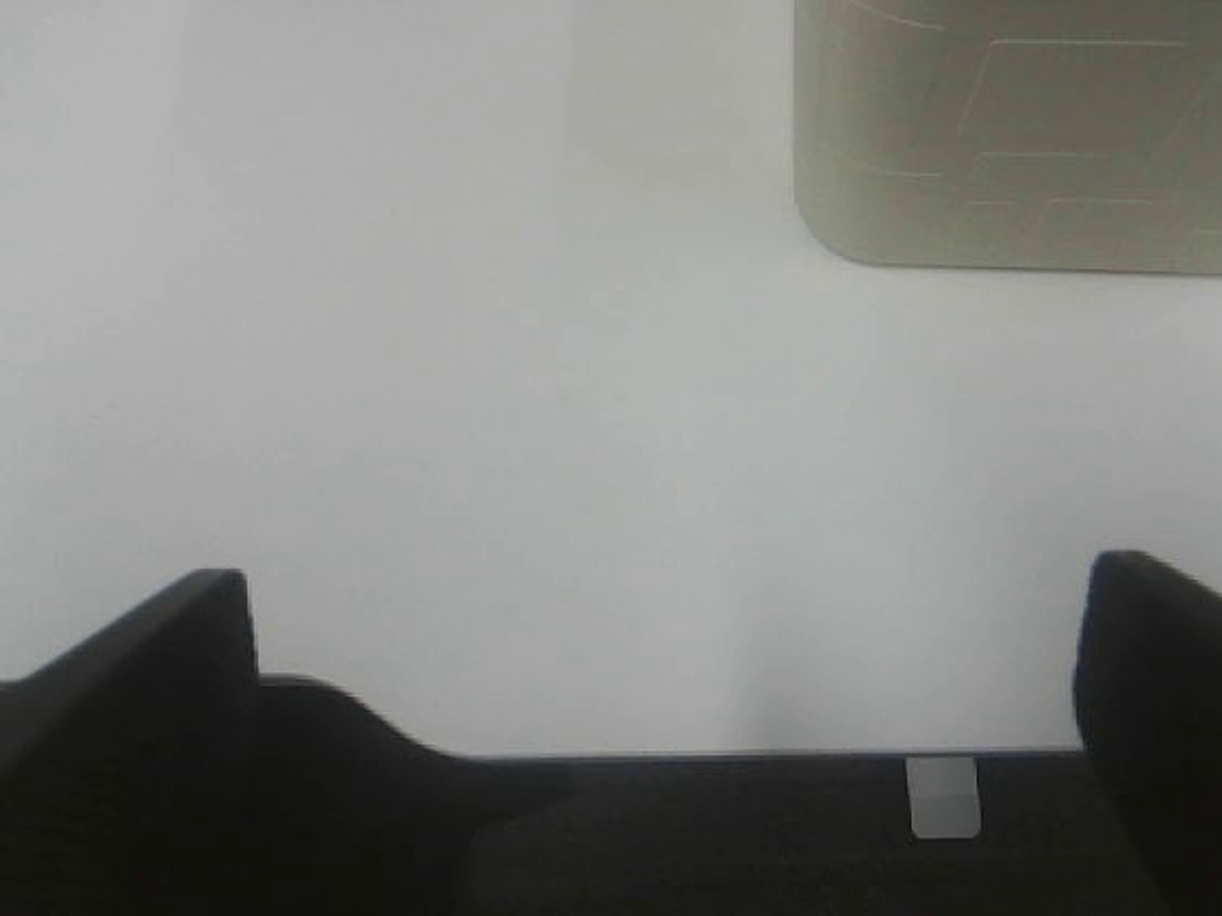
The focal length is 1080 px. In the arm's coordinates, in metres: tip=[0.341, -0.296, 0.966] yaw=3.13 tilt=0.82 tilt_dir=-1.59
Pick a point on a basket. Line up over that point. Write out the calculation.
Basket: pixel (1071, 94)
Where the gripper would land: (637, 778)
Offset right in the picture ≈ 0.095 m
Offset up in the picture ≈ 0.136 m
Picture right, in the arm's axes = (cos(yaw), sin(yaw)) = (cos(3.13), sin(3.13)) = (-1.000, 0.012)
Picture up, in the arm's axes = (-sin(yaw), cos(yaw)) = (-0.012, -1.000)
Move = offset right × picture right + offset up × picture up = 0.095 × (-1.000, 0.012) + 0.136 × (-0.012, -1.000) = (-0.097, -0.135) m
Target = tip + move = (0.341, -0.296) + (-0.097, -0.135) = (0.244, -0.431) m
Distance to move = √((-0.097)² + (-0.135)²) = 0.166 m
Lined up before moving (within 0.02 m)? 0.166 ≥ 0.02, so no
